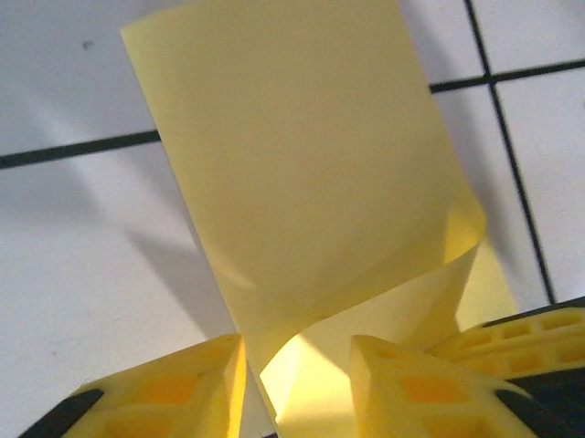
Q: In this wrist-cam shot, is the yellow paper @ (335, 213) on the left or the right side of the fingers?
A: right
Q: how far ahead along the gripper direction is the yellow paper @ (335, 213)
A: ~1.6 inches
